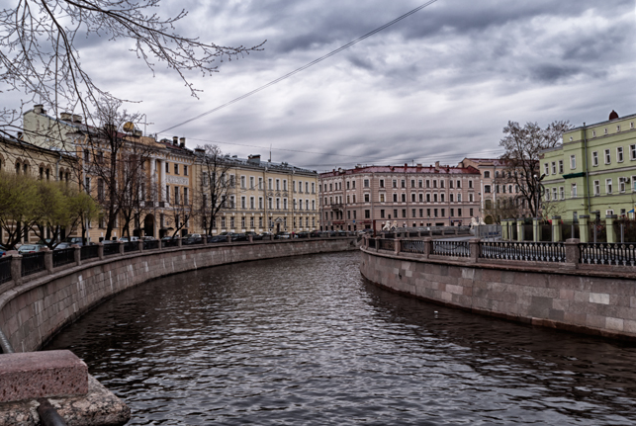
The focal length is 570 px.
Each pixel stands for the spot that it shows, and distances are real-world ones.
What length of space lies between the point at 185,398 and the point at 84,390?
8.55 metres

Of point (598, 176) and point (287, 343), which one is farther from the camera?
point (598, 176)

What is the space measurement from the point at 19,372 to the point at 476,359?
1233cm

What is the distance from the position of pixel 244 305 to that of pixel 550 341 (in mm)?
12379

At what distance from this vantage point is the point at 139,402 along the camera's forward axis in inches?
438

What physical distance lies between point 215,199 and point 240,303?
4038cm

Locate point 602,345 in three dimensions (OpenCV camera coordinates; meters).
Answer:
(7.30, 3.40, 14.58)

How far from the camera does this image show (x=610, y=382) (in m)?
11.5

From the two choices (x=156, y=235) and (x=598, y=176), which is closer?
(x=598, y=176)

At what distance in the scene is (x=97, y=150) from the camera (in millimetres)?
8275

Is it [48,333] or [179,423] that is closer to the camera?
[179,423]

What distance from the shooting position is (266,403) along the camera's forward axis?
10778mm

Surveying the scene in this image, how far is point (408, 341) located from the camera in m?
16.0

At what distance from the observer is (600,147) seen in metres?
47.4

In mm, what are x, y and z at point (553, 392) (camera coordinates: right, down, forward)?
(4566, 3490, 11059)

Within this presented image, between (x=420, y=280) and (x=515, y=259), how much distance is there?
594 cm

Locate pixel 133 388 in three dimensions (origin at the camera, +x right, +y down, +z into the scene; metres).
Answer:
(-3.86, 3.67, 12.06)

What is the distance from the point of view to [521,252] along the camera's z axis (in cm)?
1913

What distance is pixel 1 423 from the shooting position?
2946mm

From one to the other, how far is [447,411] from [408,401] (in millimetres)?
821

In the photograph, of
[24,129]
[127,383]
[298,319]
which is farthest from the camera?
[298,319]

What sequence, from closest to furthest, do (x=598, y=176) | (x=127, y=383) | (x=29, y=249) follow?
1. (x=127, y=383)
2. (x=29, y=249)
3. (x=598, y=176)

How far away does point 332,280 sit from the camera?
111 ft
